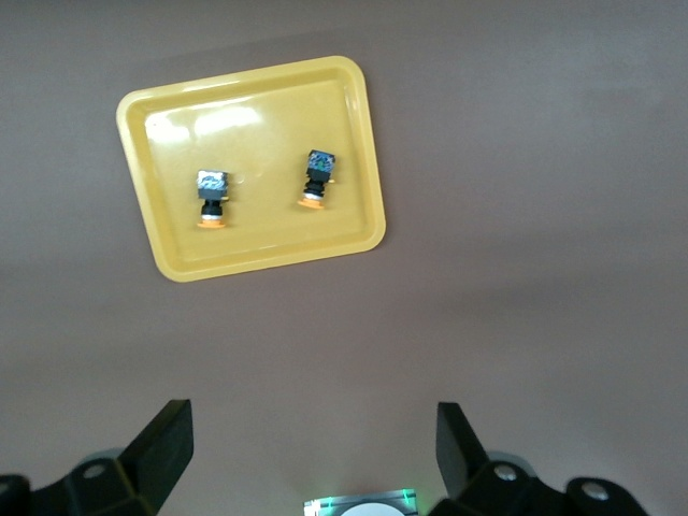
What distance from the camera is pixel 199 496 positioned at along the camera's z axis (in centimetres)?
71.0

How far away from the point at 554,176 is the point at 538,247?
10.7cm

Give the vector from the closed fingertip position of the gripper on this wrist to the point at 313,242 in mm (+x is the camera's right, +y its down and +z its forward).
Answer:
(-39, -85, 456)

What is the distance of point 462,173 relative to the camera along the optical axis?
1.983ft

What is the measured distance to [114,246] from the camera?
0.615 meters

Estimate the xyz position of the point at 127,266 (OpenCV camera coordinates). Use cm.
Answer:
(-33.0, 1.0, 62.2)

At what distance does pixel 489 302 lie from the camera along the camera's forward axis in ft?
2.126

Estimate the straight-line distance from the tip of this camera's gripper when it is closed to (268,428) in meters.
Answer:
0.579

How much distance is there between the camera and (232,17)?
1.813 feet

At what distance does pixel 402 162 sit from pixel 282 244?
0.213 metres

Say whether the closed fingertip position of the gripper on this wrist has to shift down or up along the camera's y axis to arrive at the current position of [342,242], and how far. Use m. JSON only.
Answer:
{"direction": "up", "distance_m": 0.085}

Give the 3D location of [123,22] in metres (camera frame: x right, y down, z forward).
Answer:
(-0.299, -0.318, 0.550)

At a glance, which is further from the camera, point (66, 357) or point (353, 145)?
point (66, 357)

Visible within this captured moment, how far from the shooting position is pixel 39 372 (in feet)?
2.150

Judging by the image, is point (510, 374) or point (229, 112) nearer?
point (229, 112)

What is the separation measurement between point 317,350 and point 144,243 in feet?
1.012

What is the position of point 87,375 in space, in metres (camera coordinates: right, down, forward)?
(-0.414, 0.185, 0.658)

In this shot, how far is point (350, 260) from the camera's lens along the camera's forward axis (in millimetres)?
629

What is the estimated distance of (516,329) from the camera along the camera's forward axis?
0.659 metres

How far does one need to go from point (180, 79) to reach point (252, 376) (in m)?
0.454

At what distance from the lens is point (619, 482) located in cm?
72.4

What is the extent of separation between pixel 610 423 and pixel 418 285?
0.416 m

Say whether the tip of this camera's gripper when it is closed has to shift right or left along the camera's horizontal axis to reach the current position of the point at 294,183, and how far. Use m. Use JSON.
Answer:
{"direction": "left", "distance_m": 0.065}

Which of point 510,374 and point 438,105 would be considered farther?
point 510,374

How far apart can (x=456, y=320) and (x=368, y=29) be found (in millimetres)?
443
